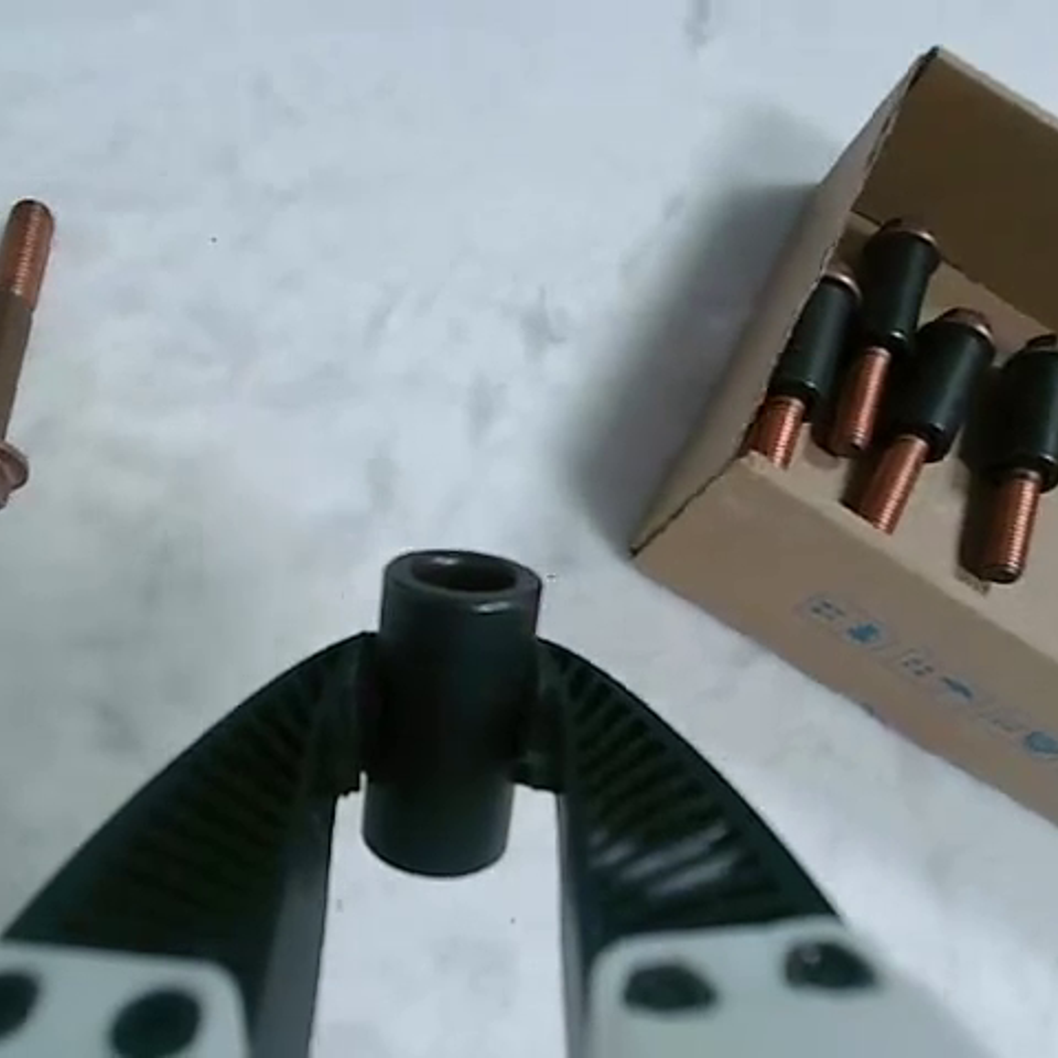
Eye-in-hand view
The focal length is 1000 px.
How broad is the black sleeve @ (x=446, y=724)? 21 millimetres.
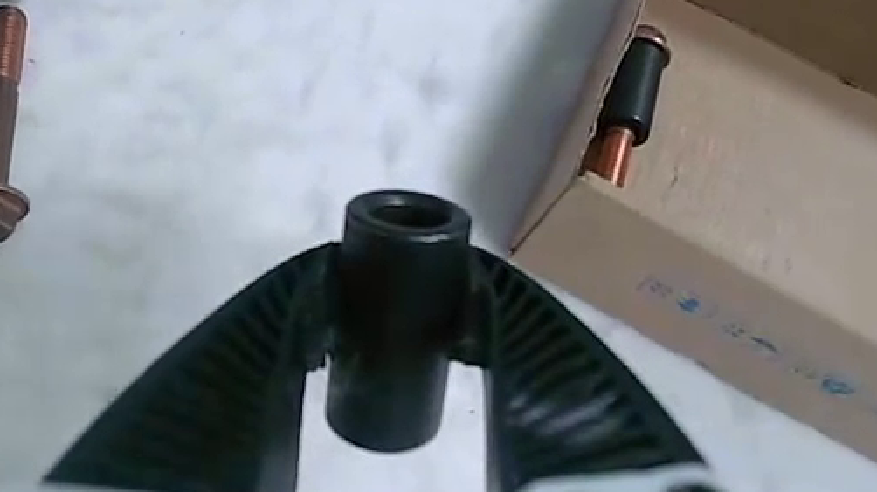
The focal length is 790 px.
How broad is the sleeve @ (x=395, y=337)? 21 millimetres.
